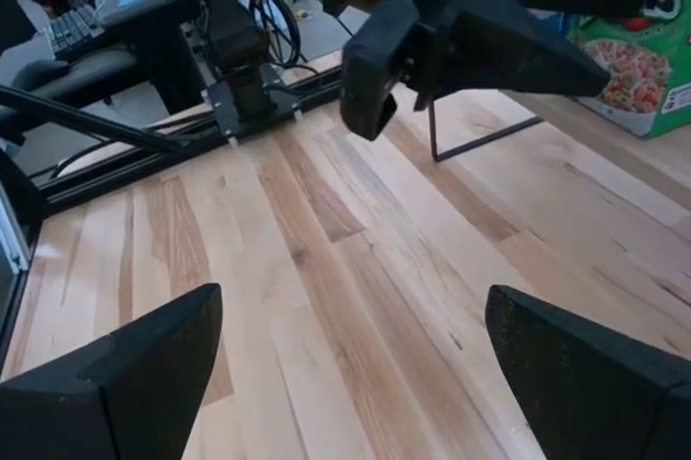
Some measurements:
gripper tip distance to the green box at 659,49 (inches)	8.1
